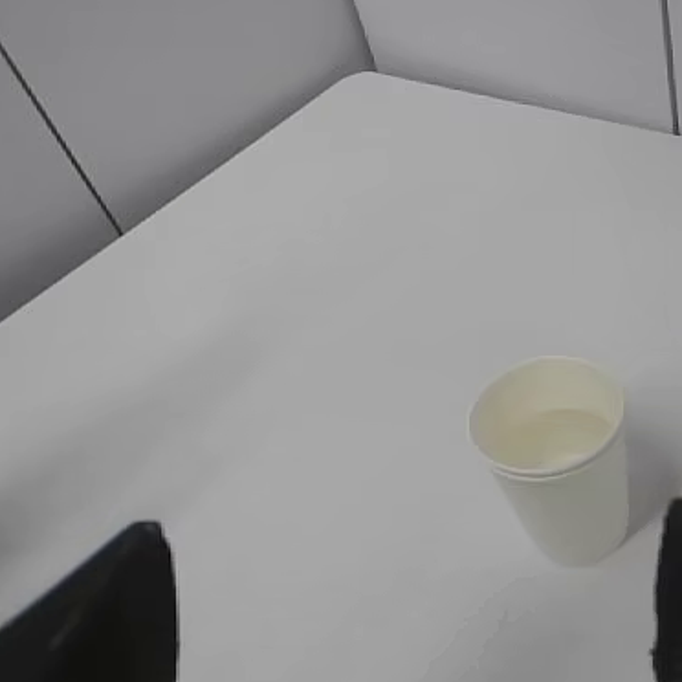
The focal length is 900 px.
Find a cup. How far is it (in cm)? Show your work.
Location: (549, 420)
Endpoints: (517, 365), (621, 540)
Size in the image = sqrt((621 - 517)^2 + (540 - 365)^2) = 204 px
True size: about 10.4 cm
Depth = focal length * true size / size in the image = 900 * 10.4 / 204 = 45.9 cm
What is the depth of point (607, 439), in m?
0.402
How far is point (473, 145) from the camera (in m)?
0.809
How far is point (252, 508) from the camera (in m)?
0.569
